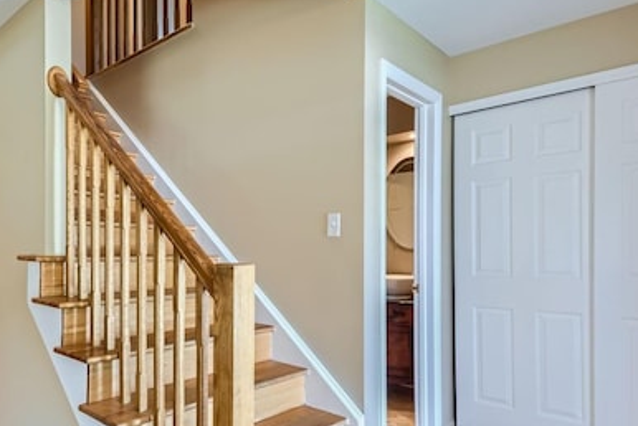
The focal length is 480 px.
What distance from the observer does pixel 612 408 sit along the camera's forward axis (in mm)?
2582

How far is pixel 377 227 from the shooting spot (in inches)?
91.7

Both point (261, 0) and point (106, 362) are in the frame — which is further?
point (261, 0)

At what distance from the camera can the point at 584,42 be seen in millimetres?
2794

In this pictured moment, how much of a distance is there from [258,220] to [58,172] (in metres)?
1.04

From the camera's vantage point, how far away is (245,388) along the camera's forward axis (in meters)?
1.33

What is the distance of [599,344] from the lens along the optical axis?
8.66 feet

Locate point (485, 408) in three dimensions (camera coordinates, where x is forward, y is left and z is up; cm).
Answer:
(292, -94, -114)

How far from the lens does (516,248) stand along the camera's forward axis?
9.49 feet

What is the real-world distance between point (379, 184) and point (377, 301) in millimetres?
549

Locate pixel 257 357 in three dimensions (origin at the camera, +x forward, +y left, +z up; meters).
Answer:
(2.41, 0.32, -0.75)

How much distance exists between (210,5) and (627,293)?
2.71 m

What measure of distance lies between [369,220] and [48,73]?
5.30 feet

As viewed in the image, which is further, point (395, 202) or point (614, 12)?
point (395, 202)

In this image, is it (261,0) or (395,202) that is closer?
(261,0)

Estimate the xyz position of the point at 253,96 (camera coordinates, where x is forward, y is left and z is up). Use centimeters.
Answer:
(269, 37, 64)

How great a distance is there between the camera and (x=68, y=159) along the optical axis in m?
2.06

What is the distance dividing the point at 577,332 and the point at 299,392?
1480 mm

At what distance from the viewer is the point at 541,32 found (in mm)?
2891

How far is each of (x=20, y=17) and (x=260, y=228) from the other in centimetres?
162

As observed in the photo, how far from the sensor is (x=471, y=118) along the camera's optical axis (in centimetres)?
306

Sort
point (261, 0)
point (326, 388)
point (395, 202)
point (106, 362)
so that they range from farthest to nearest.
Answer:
point (395, 202)
point (261, 0)
point (326, 388)
point (106, 362)

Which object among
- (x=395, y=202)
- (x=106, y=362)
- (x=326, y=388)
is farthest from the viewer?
(x=395, y=202)
